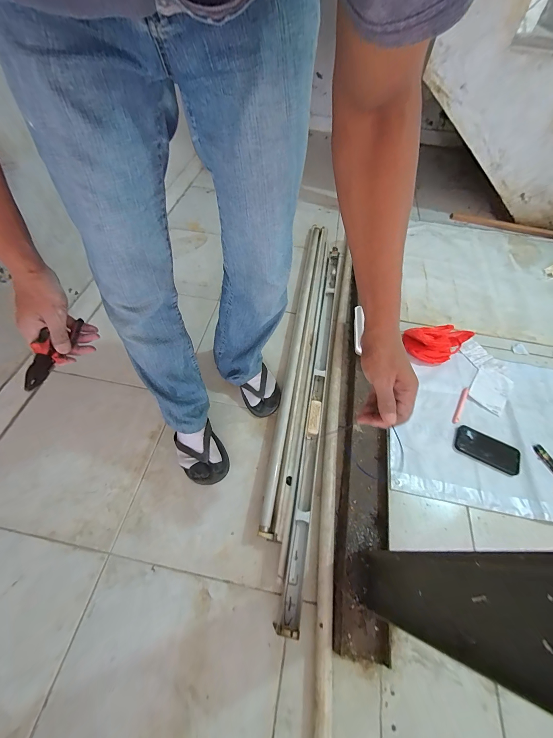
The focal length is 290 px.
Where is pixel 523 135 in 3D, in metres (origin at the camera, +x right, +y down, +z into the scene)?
(0.974, -0.921, 1.135)

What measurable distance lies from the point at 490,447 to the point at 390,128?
0.825 m

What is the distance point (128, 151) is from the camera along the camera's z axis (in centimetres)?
36.4

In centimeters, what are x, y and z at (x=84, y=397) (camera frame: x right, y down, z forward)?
(-55.1, 8.3, 82.4)

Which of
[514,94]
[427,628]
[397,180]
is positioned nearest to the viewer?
[397,180]

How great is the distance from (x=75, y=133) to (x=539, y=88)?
5.079 ft

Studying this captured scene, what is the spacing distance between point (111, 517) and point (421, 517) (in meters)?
0.735

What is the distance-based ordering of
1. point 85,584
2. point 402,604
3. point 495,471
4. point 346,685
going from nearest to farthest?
1. point 402,604
2. point 346,685
3. point 85,584
4. point 495,471

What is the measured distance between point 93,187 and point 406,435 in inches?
33.40

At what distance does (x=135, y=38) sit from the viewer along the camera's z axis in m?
0.304

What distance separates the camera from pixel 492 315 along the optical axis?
3.558 ft

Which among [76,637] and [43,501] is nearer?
[76,637]

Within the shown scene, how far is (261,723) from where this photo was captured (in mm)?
500

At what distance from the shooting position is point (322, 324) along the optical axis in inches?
39.91

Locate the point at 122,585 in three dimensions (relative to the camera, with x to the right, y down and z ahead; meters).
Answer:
(-0.318, 0.448, 0.596)

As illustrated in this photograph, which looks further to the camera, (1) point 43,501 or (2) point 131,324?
(1) point 43,501

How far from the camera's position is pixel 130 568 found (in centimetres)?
60.9

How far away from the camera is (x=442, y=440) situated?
802mm

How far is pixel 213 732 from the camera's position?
488 mm

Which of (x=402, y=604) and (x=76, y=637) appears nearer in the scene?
(x=402, y=604)

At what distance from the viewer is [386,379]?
1.195 feet

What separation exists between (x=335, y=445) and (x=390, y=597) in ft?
1.087

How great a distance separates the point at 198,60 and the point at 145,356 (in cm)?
43.4
